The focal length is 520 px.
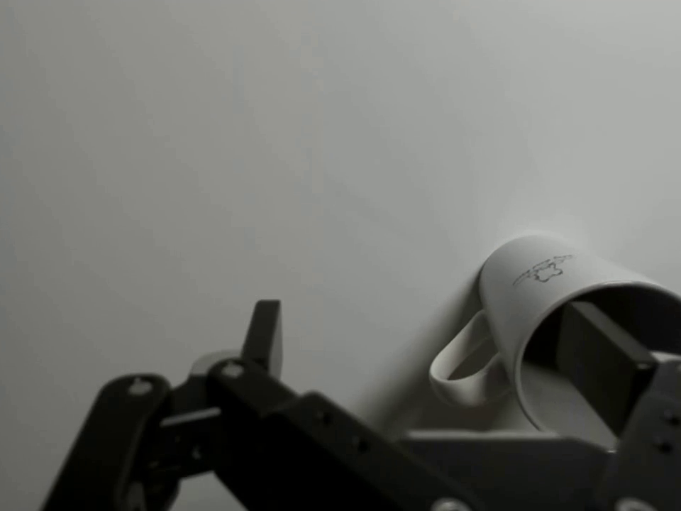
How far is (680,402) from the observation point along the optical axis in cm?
10.0

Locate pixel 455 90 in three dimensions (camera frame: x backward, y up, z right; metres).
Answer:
(-0.324, 0.102, 0.071)

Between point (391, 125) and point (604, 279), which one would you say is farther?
point (391, 125)

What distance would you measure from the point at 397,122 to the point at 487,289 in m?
0.118

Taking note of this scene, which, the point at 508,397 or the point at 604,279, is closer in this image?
the point at 604,279

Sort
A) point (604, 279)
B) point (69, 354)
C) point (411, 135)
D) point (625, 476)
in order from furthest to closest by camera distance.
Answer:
1. point (69, 354)
2. point (411, 135)
3. point (604, 279)
4. point (625, 476)

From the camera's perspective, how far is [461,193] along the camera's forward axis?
33.6cm

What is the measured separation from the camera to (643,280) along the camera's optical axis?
0.216m

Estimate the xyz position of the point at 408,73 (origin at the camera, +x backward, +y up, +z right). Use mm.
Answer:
(-324, 113, 42)

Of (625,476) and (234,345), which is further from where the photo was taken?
(234,345)

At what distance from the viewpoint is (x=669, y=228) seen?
33.1 centimetres

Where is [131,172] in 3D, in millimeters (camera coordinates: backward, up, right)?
(-354, 57, -144)

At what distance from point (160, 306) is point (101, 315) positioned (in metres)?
0.046

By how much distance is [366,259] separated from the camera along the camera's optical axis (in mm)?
351

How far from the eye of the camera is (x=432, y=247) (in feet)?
1.130

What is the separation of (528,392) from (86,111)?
320mm

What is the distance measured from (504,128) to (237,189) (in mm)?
176

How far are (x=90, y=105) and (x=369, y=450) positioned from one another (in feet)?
1.113

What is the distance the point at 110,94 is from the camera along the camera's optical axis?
0.342 metres

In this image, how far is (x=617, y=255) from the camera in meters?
0.336

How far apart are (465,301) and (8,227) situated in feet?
1.073

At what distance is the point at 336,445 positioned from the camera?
8.5 cm

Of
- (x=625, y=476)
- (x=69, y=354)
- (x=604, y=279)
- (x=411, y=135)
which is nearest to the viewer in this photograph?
(x=625, y=476)
